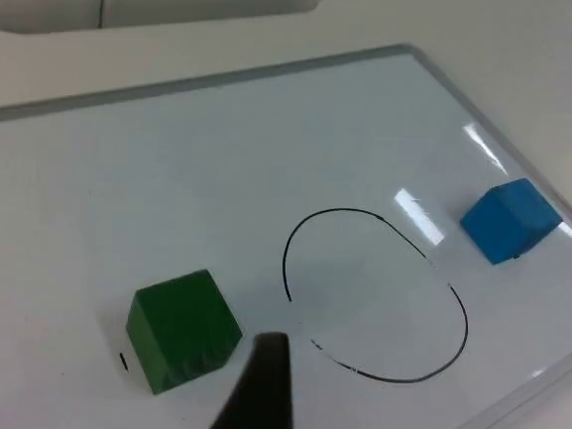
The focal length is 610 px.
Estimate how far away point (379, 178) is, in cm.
55.7
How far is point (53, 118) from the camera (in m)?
0.494
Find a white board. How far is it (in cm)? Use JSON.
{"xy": [72, 208], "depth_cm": 44.4}
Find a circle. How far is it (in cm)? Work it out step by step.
Location: (375, 307)
Endpoints: (296, 226), (441, 371)
Span in pixels = sqrt((441 - 296)^2 + (371 - 226)^2) = 205 px
Actual span: about 15.2 cm
Depth = focal length * actual span / span in pixels = 610 * 15.2 / 205 = 45.2 cm
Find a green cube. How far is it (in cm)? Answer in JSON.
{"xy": [182, 329], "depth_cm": 35.1}
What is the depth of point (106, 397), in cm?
36.6
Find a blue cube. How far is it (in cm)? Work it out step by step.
Location: (511, 218)
Endpoints: (477, 247), (540, 193)
Span in pixels = sqrt((540 - 477)^2 + (247 - 193)^2) = 83 px
Actual span: about 6.8 cm
Depth = focal length * actual span / span in pixels = 610 * 6.8 / 83 = 50.0 cm
